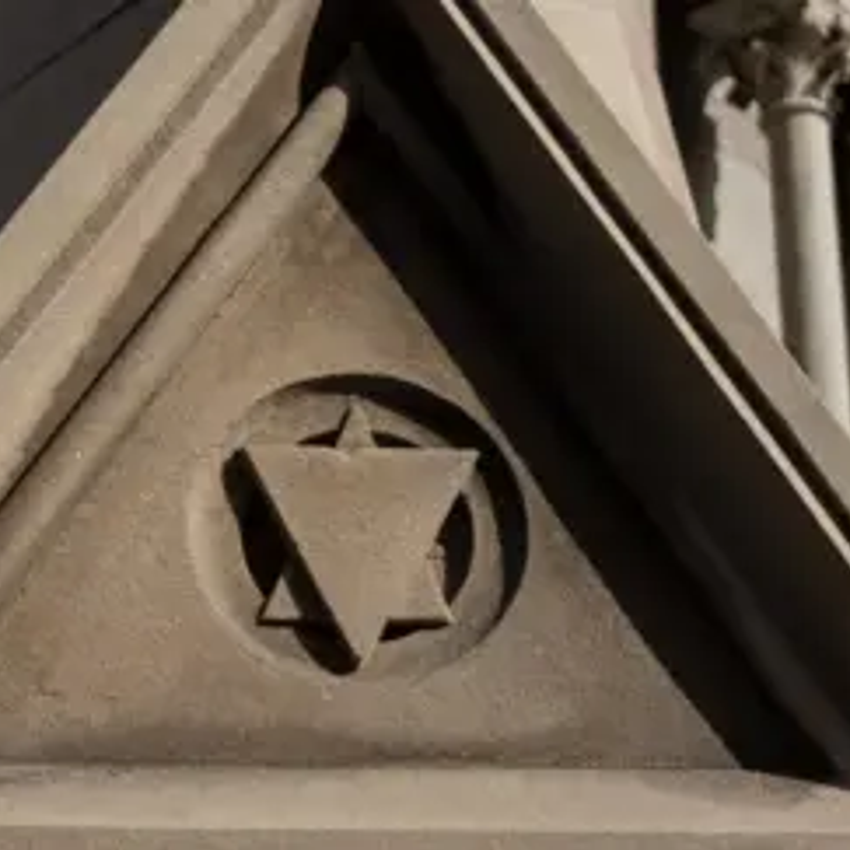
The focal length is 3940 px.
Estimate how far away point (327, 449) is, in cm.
489.4
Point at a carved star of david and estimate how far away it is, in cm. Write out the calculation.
Location: (358, 533)
Endpoints: (358, 404), (358, 666)
Size in pixels = 666 - 404 = 262 px
Actual size ≈ 32.4 cm
Depth = focal length × actual size / size in pixels = 3940 × 32.4 / 262 = 487.2 cm
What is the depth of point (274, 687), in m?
4.809
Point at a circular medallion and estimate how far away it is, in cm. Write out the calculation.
Location: (362, 526)
Endpoints: (194, 498), (522, 557)
Size in pixels = √((522 - 194)² + (557 - 498)²) = 333 px
Actual size ≈ 41.3 cm
Depth = focal length × actual size / size in pixels = 3940 × 41.3 / 333 = 488.7 cm
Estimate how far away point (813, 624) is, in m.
4.876
